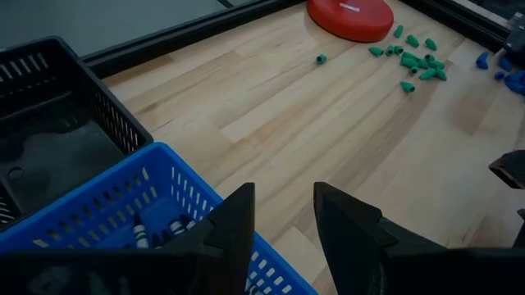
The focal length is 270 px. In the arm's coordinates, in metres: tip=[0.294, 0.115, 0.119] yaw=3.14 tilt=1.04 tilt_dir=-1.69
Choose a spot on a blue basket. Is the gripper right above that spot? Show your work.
Blue basket: at (152, 185)
Where the gripper would land: (259, 249)
Offset right in the picture ~ -0.080 m
Offset up in the picture ~ 0.054 m
Picture right, in the arm's axes = (cos(yaw), sin(yaw)) = (cos(3.14), sin(3.14)) = (-1.000, 0.002)
Picture up, in the arm's axes = (-sin(yaw), cos(yaw)) = (-0.002, -1.000)
Move = offset right * picture right + offset up * picture up = -0.080 * (-1.000, 0.002) + 0.054 * (-0.002, -1.000) = (0.080, -0.054) m
Target = tip + move = (0.294, 0.115) + (0.080, -0.054) = (0.374, 0.061) m
Length of the move = sqrt(0.080**2 + (-0.054)**2) = 0.097 m
Lined up (within 0.02 m)? 0.097 >= 0.02, so no
